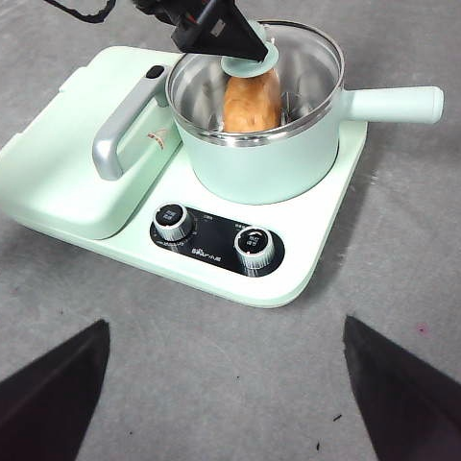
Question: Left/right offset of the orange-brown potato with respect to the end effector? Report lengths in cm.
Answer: My estimate is 2 centimeters to the right.

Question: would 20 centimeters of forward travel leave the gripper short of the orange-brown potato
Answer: Yes

